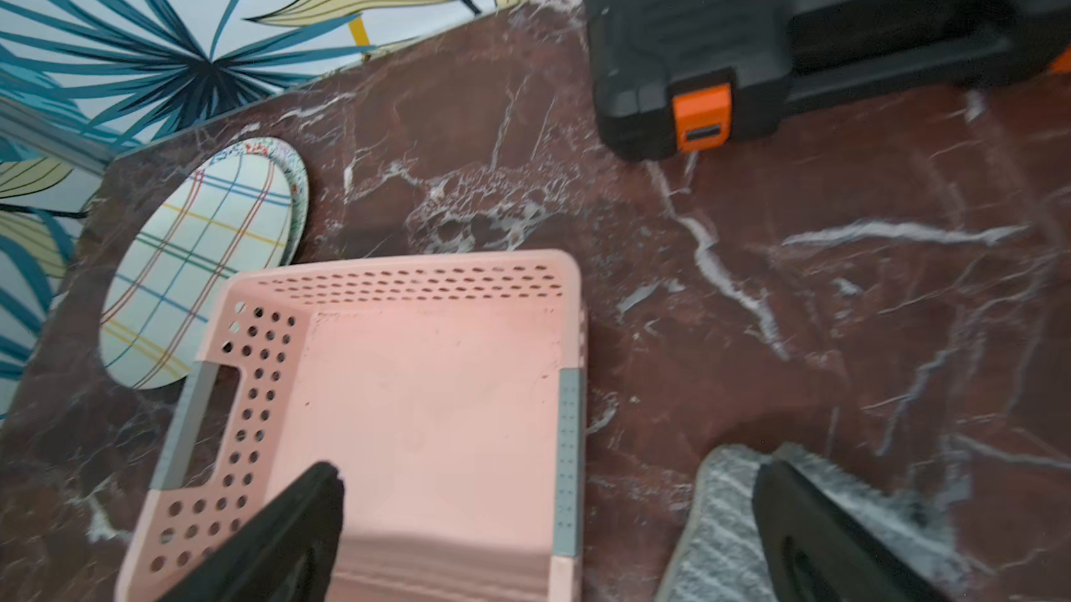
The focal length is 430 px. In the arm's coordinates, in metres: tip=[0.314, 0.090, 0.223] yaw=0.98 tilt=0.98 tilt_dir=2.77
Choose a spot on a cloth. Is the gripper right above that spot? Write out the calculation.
Cloth: pixel (714, 537)
Going straight down, the gripper lands at: (653, 481)
Gap right in the picture ≈ 0.033 m
Gap up in the picture ≈ -0.025 m
Picture right, in the arm's axes = (cos(yaw), sin(yaw)) = (cos(0.98), sin(0.98)) = (0.557, 0.830)
Picture up, in the arm's axes = (-sin(yaw), cos(yaw)) = (-0.830, 0.557)
Move = gap right * picture right + gap up * picture up = 0.033 * (0.557, 0.830) + (-0.025) * (-0.830, 0.557) = (0.039, 0.013) m
Goal = tip + move = (0.314, 0.090) + (0.039, 0.013) = (0.353, 0.103) m
Distance to move = sqrt(0.039^2 + 0.013^2) = 0.041 m
Lined up (within 0.02 m)? 0.041 >= 0.02, so no
